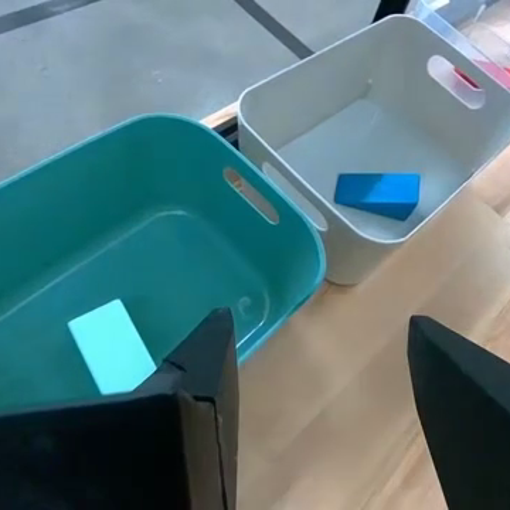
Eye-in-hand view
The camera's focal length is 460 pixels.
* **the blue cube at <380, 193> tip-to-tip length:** 6 cm.
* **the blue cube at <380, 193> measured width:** 3 cm.
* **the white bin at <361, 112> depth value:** 41 cm.
